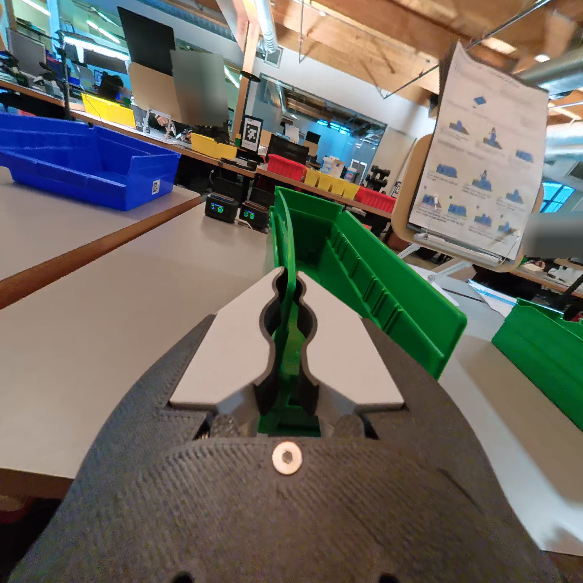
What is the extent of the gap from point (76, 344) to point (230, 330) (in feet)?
0.709

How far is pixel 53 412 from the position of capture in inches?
6.69

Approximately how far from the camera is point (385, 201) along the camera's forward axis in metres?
1.892

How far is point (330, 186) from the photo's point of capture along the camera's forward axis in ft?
6.001

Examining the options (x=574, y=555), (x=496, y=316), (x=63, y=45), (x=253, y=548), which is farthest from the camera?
(x=63, y=45)

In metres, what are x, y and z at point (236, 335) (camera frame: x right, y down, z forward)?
(-0.019, 0.015, 0.085)

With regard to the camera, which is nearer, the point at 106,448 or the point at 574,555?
the point at 106,448

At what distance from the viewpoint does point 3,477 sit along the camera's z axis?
14.1 cm

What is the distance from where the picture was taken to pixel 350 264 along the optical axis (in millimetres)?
287

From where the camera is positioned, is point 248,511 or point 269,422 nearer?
point 248,511

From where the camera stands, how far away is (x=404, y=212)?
1.760ft

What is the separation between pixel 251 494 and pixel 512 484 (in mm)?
329

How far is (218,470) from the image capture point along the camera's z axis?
1.90 inches

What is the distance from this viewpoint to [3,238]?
0.296 meters

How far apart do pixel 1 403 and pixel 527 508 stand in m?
0.430

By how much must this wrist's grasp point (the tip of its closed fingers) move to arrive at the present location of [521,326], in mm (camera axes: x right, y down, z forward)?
(432, 80, 306)

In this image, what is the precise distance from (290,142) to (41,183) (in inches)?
99.43

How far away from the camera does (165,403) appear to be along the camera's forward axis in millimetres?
64

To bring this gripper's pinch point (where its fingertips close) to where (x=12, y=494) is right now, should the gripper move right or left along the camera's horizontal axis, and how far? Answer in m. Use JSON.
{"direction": "left", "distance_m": 0.166}

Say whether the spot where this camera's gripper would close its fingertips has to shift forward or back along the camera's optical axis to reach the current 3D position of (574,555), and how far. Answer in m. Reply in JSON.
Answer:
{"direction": "forward", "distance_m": 0.045}

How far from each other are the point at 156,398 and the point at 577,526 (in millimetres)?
380

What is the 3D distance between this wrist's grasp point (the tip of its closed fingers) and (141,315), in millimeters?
208

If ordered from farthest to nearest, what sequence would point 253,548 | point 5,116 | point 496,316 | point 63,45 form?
point 63,45, point 496,316, point 5,116, point 253,548

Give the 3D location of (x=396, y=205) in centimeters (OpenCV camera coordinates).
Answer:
(23.1, -18.9, 53.6)

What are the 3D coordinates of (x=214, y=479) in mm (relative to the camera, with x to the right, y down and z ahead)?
(-15, 36, 47)

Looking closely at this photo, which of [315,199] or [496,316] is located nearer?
[315,199]

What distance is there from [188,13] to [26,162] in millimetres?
7291
